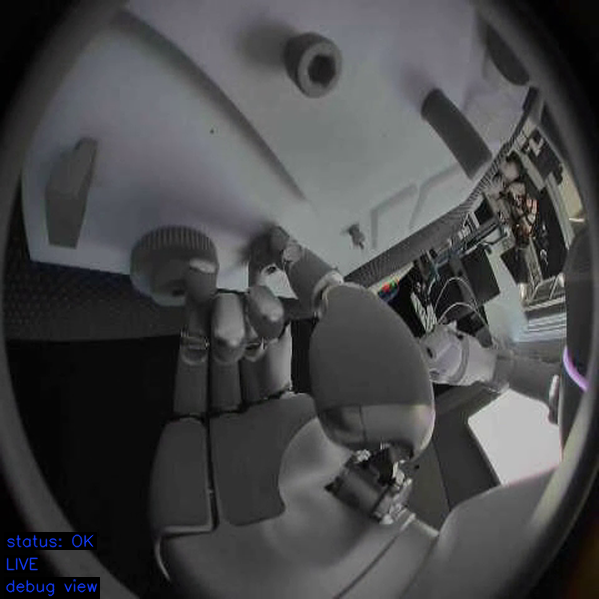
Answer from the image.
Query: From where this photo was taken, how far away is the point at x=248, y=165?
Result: Measured from the camera, the point at x=248, y=165 is 6.8 cm away.
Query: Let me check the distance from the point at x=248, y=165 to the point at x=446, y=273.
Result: Measured in 3D, the distance from the point at x=248, y=165 to the point at x=446, y=273 is 150.1 cm.
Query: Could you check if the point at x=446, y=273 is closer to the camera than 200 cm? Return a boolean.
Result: true
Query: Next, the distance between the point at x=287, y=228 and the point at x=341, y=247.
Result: The 3D distance between the point at x=287, y=228 and the point at x=341, y=247 comes to 9.5 cm.
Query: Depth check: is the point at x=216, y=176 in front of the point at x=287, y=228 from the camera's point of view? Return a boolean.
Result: true
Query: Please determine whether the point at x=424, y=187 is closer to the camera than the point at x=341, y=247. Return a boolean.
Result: true
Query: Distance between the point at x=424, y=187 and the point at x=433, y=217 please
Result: The estimated distance from the point at x=433, y=217 to the point at x=424, y=187 is 14.2 cm.
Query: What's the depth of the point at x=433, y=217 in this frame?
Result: The camera sees the point at x=433, y=217 at a depth of 22.2 cm.
